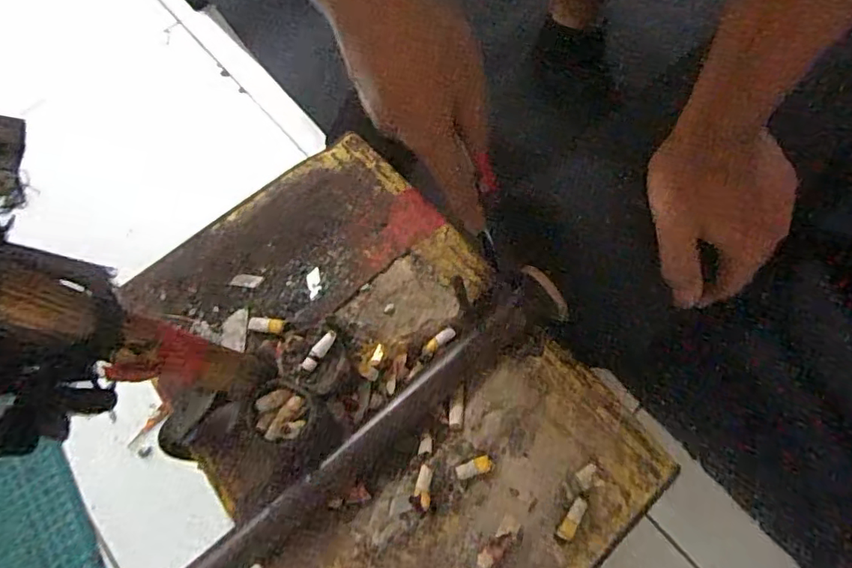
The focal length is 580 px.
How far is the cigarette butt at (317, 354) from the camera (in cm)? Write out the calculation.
Edge pixels: (334, 331), (302, 372)
True size ≈ 3.3 cm
Size in pixels = √((334 - 302)² + (372 - 331)²) = 52 px
Depth = focal length · true size / size in pixels = 580 · 3.3 / 52 = 36.8 cm
